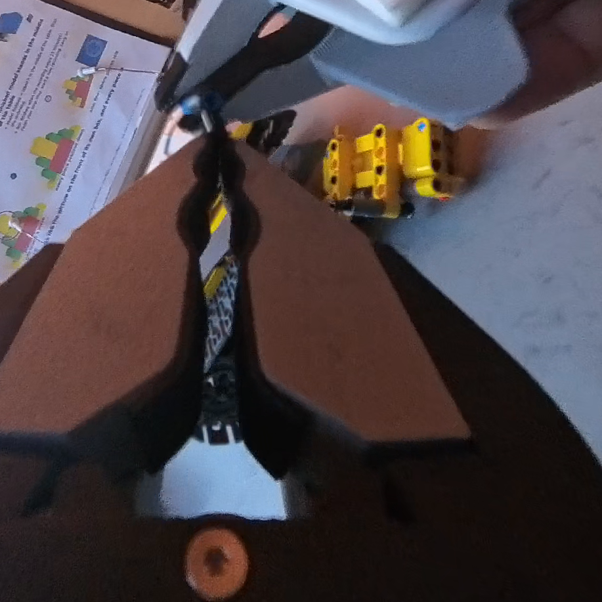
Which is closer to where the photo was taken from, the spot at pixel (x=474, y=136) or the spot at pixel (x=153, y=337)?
spot at pixel (x=153, y=337)

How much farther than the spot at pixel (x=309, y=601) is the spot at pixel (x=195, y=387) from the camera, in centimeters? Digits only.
2.6

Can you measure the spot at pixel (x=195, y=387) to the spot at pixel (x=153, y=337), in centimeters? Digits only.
1.0

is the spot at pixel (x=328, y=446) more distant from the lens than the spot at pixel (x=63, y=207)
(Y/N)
N

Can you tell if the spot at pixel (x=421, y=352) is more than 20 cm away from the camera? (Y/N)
N

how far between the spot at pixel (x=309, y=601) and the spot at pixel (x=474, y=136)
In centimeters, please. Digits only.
21.4

